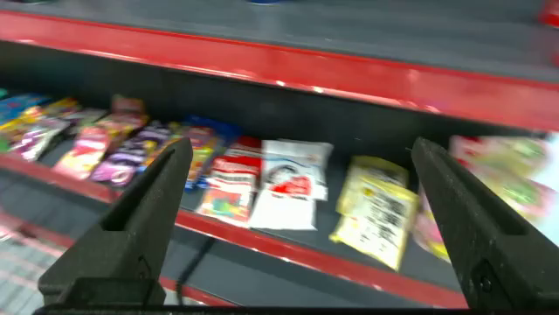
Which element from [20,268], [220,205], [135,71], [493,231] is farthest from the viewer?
[20,268]

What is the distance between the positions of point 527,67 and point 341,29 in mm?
185

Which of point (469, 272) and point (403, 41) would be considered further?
point (403, 41)

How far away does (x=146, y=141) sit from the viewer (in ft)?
2.68

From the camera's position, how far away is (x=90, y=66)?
2.891 ft

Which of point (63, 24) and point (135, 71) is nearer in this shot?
point (63, 24)

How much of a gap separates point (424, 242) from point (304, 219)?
0.25 metres

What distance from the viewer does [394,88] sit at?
27.7 centimetres

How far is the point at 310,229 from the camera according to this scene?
61.9cm

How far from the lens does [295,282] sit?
0.96 meters

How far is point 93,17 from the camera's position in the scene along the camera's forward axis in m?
0.36

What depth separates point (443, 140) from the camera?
0.68 m

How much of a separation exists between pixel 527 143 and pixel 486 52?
0.35 metres

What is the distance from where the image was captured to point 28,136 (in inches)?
32.72

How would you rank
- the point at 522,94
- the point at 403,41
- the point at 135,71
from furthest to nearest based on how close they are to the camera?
the point at 135,71
the point at 403,41
the point at 522,94

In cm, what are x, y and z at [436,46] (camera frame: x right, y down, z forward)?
(16.1, -11.4, 29.7)

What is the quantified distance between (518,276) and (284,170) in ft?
2.01

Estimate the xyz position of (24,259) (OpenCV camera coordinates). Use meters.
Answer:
(-0.962, 0.381, 1.084)

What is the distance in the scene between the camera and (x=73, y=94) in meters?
1.00

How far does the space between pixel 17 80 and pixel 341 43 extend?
50.94 inches

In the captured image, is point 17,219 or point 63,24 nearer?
point 63,24

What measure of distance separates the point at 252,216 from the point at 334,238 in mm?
179

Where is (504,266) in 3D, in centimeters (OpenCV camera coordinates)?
(5.7, 2.8, 7.4)
